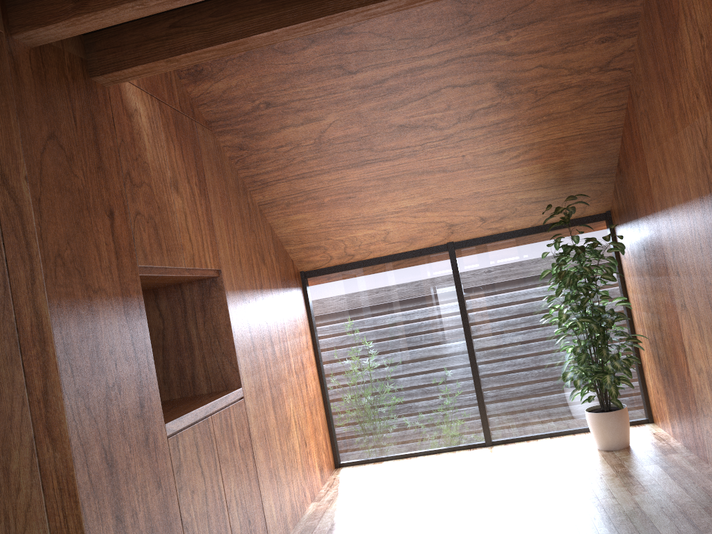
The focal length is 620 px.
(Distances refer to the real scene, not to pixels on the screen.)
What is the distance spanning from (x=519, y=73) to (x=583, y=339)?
2.11m

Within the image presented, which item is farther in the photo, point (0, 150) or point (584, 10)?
point (584, 10)

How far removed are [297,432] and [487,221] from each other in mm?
2005

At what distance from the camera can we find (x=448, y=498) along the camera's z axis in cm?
367

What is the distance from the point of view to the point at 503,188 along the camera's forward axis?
420 cm

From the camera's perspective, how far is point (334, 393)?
485 cm

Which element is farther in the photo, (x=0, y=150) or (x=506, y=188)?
(x=506, y=188)

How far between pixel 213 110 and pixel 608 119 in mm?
2341

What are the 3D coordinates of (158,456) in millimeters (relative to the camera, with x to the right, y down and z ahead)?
(-794, 710, 2354)

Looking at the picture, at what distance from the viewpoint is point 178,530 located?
7.85 ft

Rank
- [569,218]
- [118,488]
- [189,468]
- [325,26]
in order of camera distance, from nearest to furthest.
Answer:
[118,488] → [325,26] → [189,468] → [569,218]

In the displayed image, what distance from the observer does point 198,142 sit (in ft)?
11.0

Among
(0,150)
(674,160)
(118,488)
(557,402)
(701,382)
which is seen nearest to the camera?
(0,150)

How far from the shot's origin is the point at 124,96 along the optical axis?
103 inches

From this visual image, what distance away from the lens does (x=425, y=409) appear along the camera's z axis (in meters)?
4.73

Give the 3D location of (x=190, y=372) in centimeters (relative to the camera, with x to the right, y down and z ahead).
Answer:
(-95, 55, 333)

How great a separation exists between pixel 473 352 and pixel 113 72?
10.5 ft

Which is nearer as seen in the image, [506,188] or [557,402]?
[506,188]

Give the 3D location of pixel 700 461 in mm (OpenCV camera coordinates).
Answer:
(1902, 1085, 3505)

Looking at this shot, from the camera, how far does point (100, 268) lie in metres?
2.22

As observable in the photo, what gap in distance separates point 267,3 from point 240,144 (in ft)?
4.84

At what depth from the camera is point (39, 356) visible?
1.91 meters

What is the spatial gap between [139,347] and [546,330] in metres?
3.14
